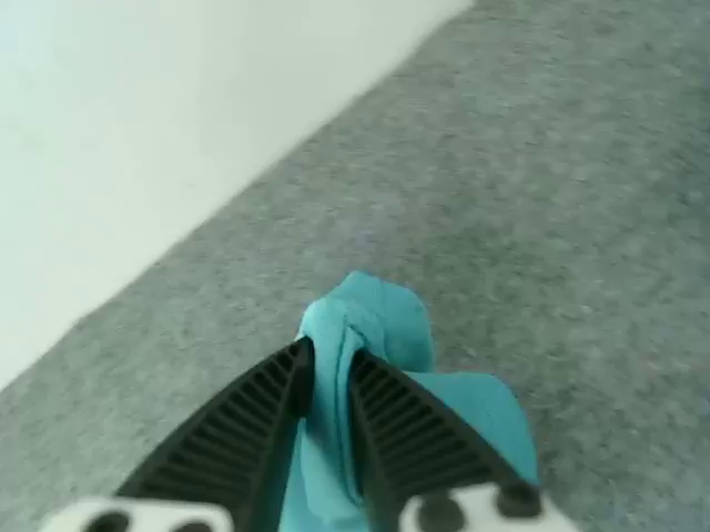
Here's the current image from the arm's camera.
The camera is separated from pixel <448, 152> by 416 millimetres.
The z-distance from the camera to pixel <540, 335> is 335 millimetres.
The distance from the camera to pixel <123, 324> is 443 millimetres.
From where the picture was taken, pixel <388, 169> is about 427 millimetres away.
